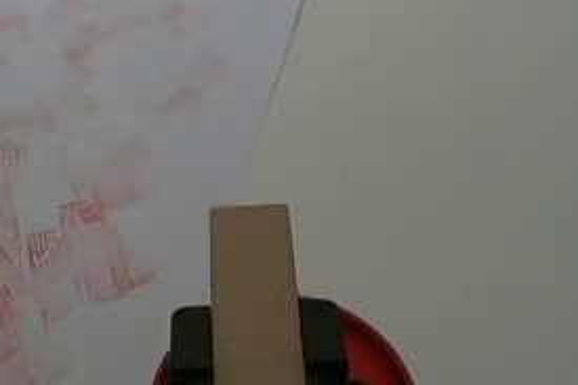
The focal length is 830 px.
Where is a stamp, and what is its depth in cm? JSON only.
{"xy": [257, 329], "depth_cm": 16.3}
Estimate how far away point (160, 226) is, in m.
0.249
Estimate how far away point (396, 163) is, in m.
0.272
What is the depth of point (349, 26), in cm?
32.9
